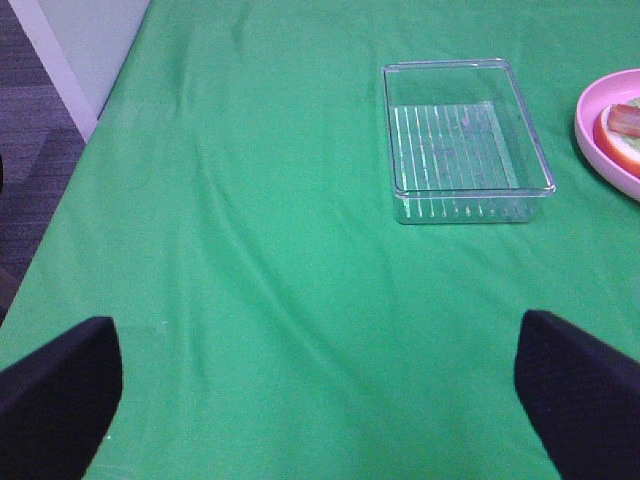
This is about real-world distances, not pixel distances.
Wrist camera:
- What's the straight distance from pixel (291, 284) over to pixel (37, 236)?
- approx. 52.7 in
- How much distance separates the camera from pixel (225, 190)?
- approx. 19.3 in
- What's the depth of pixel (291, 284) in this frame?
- approx. 16.4 in
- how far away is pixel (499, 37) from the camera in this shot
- approx. 25.3 in
